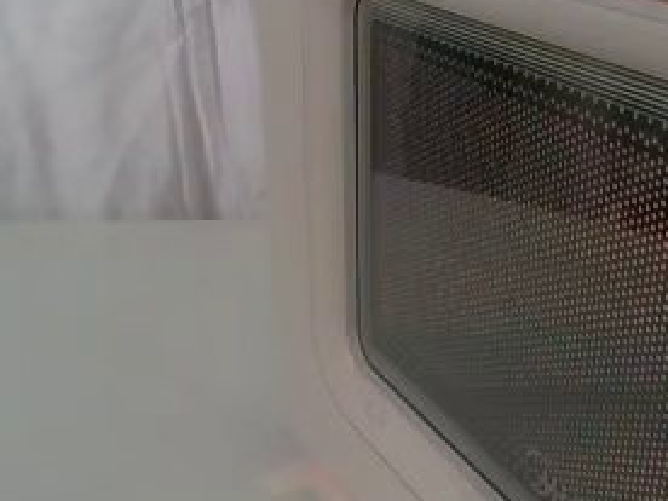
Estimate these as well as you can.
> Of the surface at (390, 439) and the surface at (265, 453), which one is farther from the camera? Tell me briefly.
I think the surface at (265, 453).
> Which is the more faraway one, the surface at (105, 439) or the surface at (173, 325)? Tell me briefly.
The surface at (173, 325).
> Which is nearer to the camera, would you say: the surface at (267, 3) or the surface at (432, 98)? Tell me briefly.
Should be the surface at (432, 98).
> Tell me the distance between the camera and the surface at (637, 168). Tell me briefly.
The camera is 191 millimetres from the surface at (637, 168).
